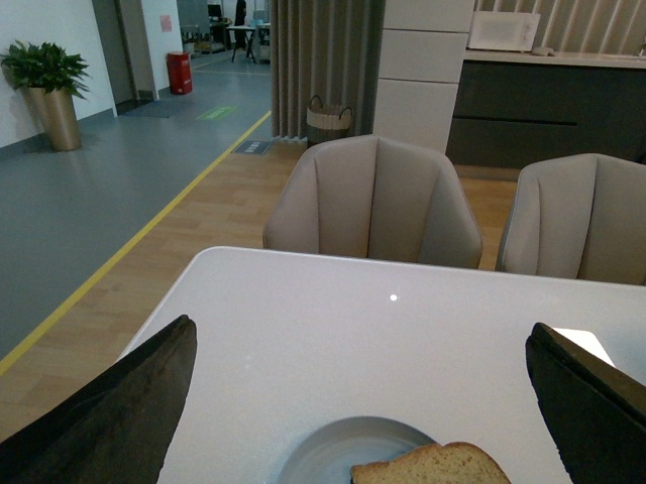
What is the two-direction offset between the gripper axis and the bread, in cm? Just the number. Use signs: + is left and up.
-12.1, -30.3
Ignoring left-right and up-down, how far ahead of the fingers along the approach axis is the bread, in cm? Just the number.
15.1
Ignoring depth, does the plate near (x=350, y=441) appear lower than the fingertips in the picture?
yes
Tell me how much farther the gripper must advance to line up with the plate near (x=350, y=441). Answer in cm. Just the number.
19.5
